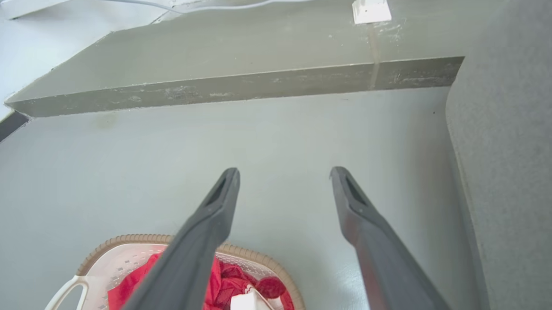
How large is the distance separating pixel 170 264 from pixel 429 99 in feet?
1.68

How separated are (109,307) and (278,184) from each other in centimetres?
29.3

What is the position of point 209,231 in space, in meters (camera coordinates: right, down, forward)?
(-0.023, 0.027, 0.081)

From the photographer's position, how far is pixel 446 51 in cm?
39.5

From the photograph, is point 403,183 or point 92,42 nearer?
point 403,183

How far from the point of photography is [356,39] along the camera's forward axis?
452 mm

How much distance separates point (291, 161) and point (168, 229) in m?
0.26

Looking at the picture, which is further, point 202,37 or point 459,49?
point 202,37

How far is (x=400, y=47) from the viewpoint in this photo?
421mm

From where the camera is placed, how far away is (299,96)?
1.663 ft

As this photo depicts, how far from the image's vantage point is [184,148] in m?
0.51

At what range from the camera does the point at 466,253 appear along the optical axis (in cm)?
30.8

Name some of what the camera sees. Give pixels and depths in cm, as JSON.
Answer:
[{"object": "low concrete step", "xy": [234, 88], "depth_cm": 50.8}, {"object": "grey upholstered block", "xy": [518, 176], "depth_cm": 17.6}, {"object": "basket", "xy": [116, 263], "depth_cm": 29.6}]

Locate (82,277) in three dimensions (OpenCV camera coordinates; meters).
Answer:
(-0.234, 0.149, 0.270)

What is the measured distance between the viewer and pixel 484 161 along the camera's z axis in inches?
8.68

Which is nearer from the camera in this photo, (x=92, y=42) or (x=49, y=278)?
(x=49, y=278)

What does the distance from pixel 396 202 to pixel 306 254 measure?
0.16 meters

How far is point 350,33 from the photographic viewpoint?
46.6cm
